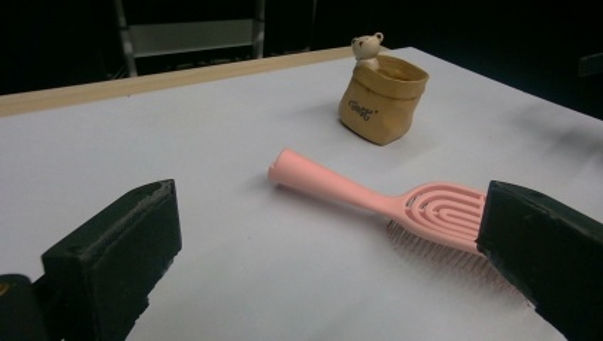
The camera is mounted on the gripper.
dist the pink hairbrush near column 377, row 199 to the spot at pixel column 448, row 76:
0.451 meters
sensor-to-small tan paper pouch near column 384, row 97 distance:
0.316 meters
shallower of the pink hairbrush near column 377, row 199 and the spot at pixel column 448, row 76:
The pink hairbrush near column 377, row 199
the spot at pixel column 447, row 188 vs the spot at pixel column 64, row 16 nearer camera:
The spot at pixel column 447, row 188
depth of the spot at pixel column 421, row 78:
0.334 meters
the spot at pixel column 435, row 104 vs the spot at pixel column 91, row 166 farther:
The spot at pixel column 435, row 104
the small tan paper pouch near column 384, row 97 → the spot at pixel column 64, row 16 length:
1.308 meters
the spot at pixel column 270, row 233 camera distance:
0.232 meters
